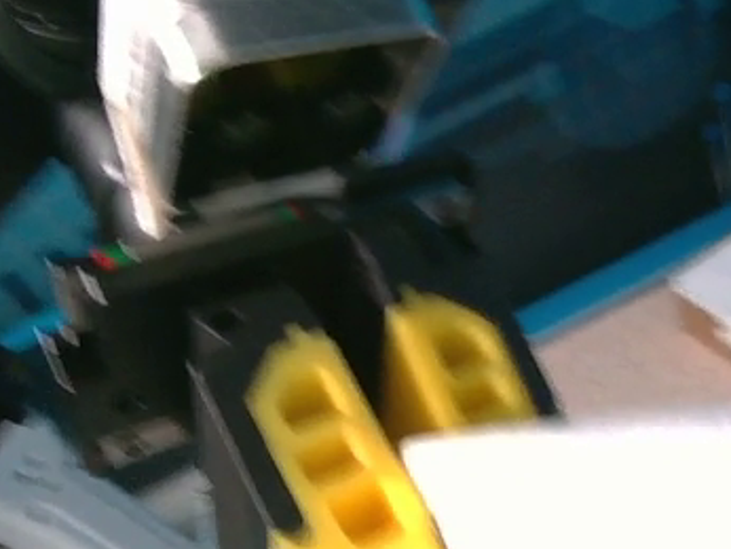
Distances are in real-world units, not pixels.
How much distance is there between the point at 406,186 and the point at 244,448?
77 millimetres

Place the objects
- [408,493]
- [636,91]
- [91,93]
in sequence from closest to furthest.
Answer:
[408,493] → [91,93] → [636,91]

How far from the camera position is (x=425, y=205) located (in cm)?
19.6

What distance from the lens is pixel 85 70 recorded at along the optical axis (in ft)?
0.694

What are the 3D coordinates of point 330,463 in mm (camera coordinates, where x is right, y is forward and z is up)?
(-6, 151, -34)

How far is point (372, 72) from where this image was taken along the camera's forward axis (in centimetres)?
13.9

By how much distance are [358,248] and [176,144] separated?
0.151ft

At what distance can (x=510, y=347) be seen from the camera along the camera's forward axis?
0.167 m

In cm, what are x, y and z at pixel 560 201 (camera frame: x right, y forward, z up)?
(20.0, 83.1, 7.5)

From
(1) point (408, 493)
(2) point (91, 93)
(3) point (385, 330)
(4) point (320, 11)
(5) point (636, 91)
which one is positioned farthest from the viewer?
(5) point (636, 91)

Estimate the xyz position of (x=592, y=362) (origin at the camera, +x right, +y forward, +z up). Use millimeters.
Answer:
(220, 781, -85)

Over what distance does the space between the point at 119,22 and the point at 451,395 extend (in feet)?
0.283

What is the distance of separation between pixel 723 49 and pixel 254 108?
2.492 feet

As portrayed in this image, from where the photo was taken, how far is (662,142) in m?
0.816

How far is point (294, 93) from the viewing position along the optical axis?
0.451 ft

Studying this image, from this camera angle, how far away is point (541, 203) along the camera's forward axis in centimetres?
82.8

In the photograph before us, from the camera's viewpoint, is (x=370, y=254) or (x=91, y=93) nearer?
(x=370, y=254)

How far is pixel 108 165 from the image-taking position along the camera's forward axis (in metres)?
0.215

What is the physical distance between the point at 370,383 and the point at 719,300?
0.587 meters

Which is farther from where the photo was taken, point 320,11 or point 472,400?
point 472,400

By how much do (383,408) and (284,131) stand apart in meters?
0.065

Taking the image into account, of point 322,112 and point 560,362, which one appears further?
point 560,362

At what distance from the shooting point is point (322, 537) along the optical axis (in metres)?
0.141
